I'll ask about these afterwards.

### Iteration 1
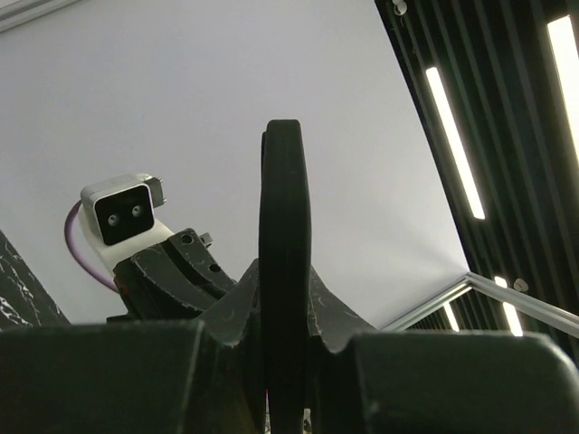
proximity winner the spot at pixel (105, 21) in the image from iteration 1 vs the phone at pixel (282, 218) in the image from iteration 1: phone at pixel (282, 218) in the image from iteration 1
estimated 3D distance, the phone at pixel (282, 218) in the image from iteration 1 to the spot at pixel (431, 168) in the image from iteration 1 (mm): 936

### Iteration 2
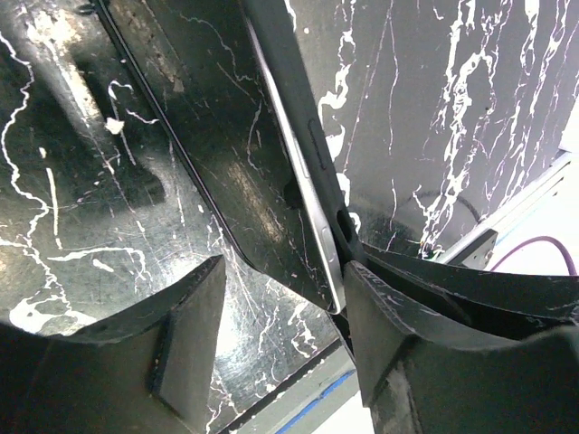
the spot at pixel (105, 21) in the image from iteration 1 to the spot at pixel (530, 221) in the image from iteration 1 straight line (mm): 2489
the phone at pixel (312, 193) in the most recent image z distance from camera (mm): 114
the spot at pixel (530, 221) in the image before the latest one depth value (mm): 2243
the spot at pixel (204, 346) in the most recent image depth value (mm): 110
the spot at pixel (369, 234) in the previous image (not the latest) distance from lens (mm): 927
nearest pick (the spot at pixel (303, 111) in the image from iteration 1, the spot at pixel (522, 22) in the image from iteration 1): spot at pixel (303, 111) in the image from iteration 1
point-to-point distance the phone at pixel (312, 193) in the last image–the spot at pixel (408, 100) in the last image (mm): 162
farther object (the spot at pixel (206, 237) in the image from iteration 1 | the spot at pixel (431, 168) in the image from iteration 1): spot at pixel (431, 168) in the image from iteration 1
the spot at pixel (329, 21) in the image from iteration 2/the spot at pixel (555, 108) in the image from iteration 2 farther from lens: spot at pixel (555, 108) in the image from iteration 2
